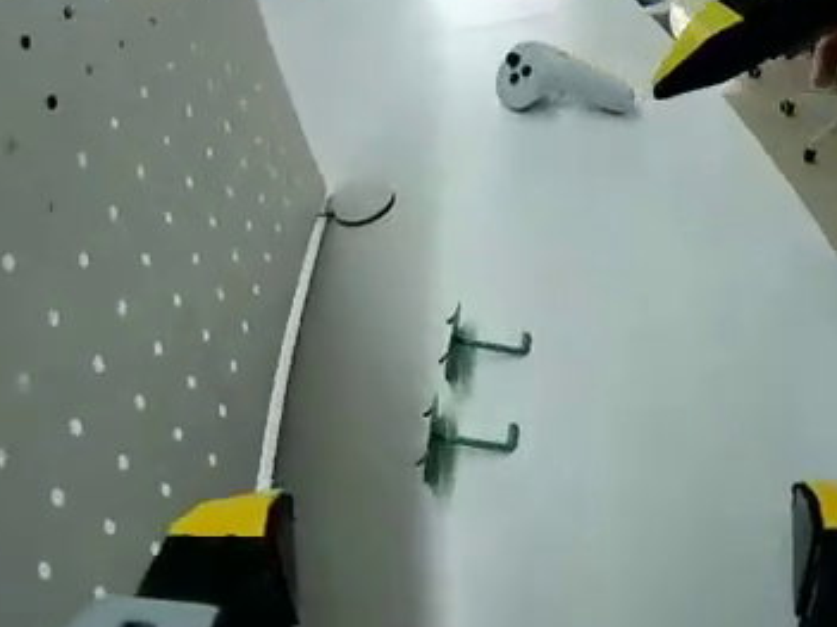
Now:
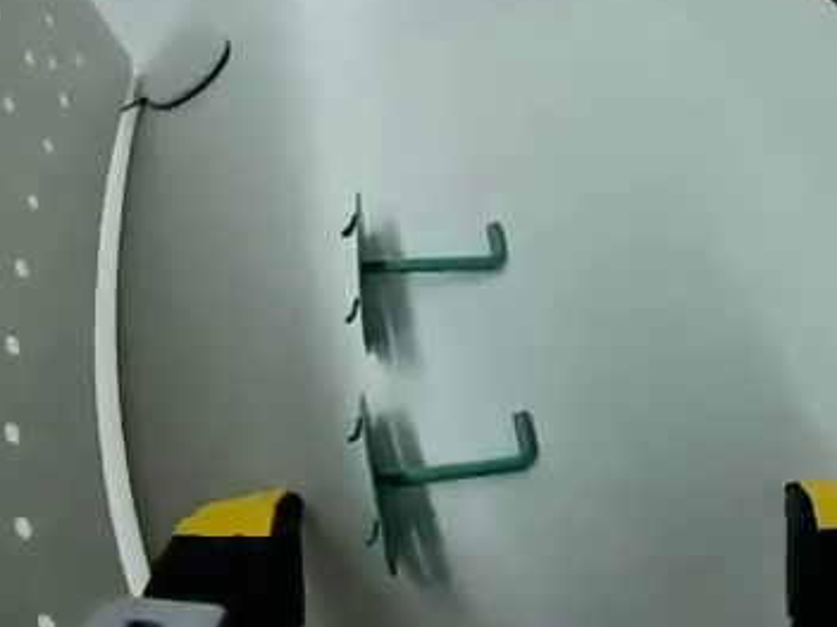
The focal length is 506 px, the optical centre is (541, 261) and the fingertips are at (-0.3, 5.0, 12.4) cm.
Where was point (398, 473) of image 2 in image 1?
[443, 437]
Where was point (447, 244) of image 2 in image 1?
[499, 338]
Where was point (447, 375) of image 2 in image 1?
[484, 403]
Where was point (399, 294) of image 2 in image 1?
[469, 359]
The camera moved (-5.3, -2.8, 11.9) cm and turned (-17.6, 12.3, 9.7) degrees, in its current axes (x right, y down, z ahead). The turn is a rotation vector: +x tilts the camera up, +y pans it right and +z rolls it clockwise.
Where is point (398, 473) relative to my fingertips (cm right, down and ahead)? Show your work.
Same point in image 1: (443, 437)
Lens distortion: significant, but it mostly cancels in the depth
Without the rotation = (443, 437) rotated by (17.6, -12.3, -9.7) degrees = (352, 303)
Parallax in y = 303 - 473 = -170 px
Pixels from centre = 303 - 261 = 42 px
Depth = (focal length * move down - pixels from centre * move ahead) / parallax = (506 * (-2.8) - 42 * 11.9) / (-170) = (-1416.8 - 499.8) / (-170) = -1916.6 / (-170) = 11.3 cm
Right of the camera ≈ -3.5 cm
Down from the camera ≈ 5.2 cm
From the fingertips = (right, down, depth) - fingertips = (-3.5, 5.2, 11.3) - (-0.3, 5.0, 12.4) = (-3.2, 0.2, -1.1) cm
Between the fingers? maybe
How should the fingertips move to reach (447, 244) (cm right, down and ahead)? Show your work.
Same point in image 1: (499, 338)
Lens distortion: small
Without the rotation = (499, 338) rotated by (17.6, -12.3, -9.7) degrees = (387, 197)
Parallax in x = 387 - 447 = -60 px
Pixels from centre = 387 - 541 = -154 px
Depth = (focal length * move right - pixels from centre * move ahead) / parallax = (506 * (-5.3) - (-154) * 11.9) / (-60) = (-2681.8 - (-1832.6)) / (-60) = -849.2 / (-60) = 14.2 cm
Right of the camera = (x - centre x) * depth / focal length = (447 - 541) * 14.2 / 506 = -2.6 cm
Down from the camera = (y - centre y) * depth / focal length = (244 - 261) * 14.2 / 506 = -0.5 cm
From the fingertips = (right, down, depth) - fingertips = (-2.6, -0.5, 14.2) - (-0.3, 5.0, 12.4) = (-2.3, -5.5, 1.8) cm
Between the fingers? no
